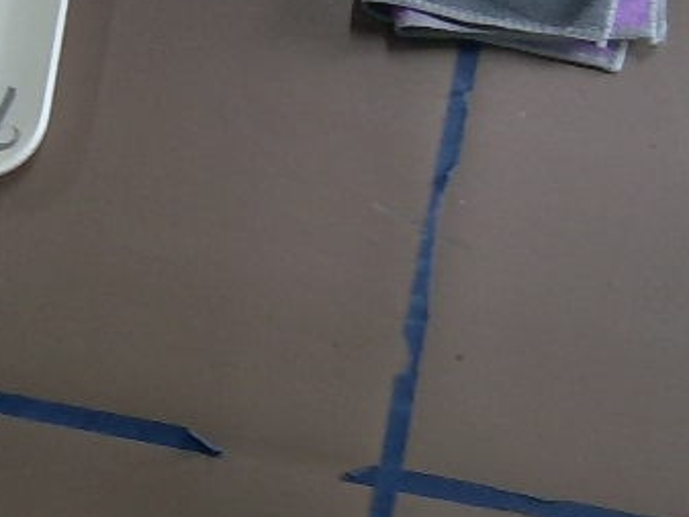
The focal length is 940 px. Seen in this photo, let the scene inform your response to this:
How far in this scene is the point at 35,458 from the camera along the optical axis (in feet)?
1.33

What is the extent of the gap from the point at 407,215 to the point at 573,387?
4.11 inches

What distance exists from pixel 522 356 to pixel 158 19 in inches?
8.90

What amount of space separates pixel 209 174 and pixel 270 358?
3.47 inches

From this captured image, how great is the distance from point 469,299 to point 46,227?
193 millimetres

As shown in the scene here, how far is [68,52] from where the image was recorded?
43.2 cm

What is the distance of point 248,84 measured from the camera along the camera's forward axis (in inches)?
17.11

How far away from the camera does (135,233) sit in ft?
1.38

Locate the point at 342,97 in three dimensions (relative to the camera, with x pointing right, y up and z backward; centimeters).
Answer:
(-0.1, 7.4, -43.6)

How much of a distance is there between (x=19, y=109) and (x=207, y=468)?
0.606 ft

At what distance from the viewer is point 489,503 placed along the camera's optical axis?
413 mm

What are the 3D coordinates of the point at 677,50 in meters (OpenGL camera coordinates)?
(0.151, 0.095, -0.448)

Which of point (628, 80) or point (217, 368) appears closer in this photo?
point (217, 368)

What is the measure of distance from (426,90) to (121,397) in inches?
7.70

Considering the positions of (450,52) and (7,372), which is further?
(450,52)

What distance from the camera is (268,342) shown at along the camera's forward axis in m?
0.42

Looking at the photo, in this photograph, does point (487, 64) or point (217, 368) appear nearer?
point (217, 368)

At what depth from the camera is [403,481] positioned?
16.24 inches

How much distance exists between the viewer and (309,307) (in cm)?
42.1

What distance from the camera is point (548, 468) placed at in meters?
0.42

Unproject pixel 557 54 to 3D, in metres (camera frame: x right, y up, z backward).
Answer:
(0.096, 0.093, -0.441)
